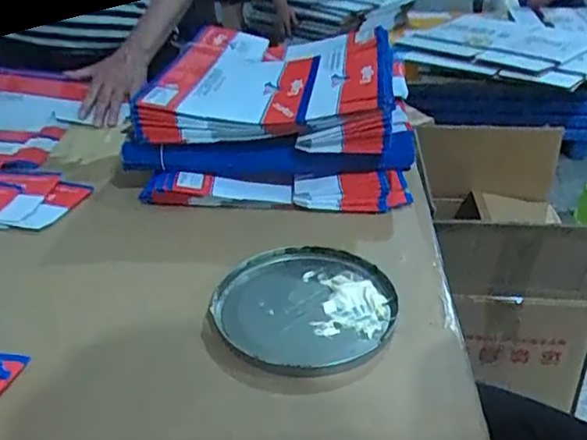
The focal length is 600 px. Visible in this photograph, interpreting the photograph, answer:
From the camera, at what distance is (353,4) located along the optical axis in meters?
2.70

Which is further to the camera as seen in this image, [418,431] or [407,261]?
[407,261]

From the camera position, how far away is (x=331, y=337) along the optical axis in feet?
1.73

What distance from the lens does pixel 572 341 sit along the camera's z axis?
1156 millimetres

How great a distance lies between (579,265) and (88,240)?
833 millimetres

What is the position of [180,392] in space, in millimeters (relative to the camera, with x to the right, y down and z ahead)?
(-88, 134, 469)

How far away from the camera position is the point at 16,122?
944 mm

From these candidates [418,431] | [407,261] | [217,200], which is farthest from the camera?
[217,200]

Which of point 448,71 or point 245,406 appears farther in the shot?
point 448,71

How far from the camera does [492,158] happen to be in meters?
1.42

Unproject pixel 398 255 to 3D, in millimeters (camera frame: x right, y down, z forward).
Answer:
(113, 38, 648)

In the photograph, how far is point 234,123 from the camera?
26.21 inches

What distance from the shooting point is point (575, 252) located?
1053 millimetres

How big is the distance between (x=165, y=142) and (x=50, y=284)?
0.711ft

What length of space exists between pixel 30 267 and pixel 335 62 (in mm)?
481

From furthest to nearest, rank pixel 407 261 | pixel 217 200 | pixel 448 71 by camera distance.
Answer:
pixel 448 71 → pixel 217 200 → pixel 407 261

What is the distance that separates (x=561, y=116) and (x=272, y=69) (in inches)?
75.47

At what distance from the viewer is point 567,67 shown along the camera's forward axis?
6.726 ft

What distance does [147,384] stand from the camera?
1.535ft

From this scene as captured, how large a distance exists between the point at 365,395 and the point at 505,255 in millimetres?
654

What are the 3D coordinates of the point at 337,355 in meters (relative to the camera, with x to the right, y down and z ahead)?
(0.037, 0.114, 0.505)

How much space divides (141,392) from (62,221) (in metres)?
0.29

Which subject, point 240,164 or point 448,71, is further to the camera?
point 448,71
